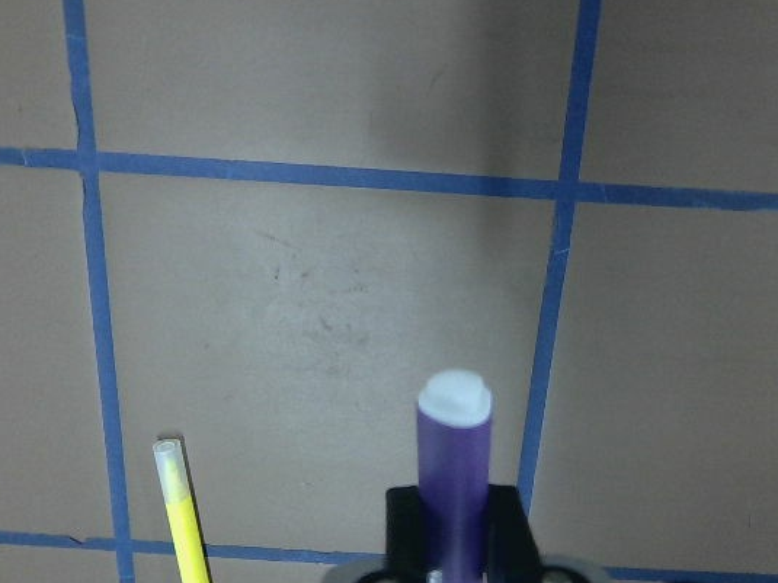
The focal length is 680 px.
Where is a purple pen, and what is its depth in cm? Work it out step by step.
Position in the image: (455, 400)
Opposite edges: (422, 500), (486, 500)
Size in the image = 486 − 422 = 64 px
Physical size ≈ 1.4 cm
Depth = focal length × physical size / size in the image = 680 × 1.4 / 64 = 14.9 cm
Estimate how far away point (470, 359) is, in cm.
38.2
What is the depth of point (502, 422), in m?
0.397
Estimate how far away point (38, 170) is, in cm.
34.4
